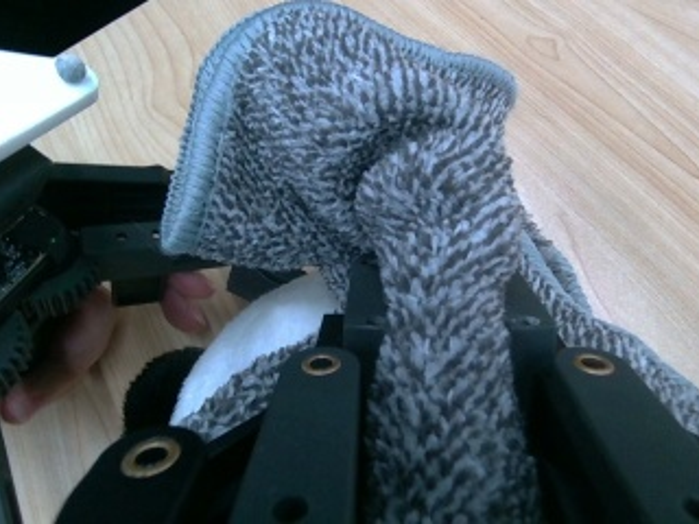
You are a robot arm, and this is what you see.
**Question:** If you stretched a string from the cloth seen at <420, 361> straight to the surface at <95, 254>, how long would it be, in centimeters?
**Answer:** 12.0 centimetres

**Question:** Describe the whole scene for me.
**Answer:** A black gripper is holding a fuzzy grey cloth with blue-grey stitched edging above a light wood-grain surface. Behind the cloth is a soft-looking white and black object. On the left there are black mechanical parts with gears, and some of a person's fingers can be seen.

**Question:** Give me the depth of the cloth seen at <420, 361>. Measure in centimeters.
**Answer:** 7.3 centimetres

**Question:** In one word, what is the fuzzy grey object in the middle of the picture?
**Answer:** Cloth

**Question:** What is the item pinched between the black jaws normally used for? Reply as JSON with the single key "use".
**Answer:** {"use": "wiping and cleaning surfaces"}

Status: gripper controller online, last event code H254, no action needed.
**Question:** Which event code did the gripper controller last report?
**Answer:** Event code H254

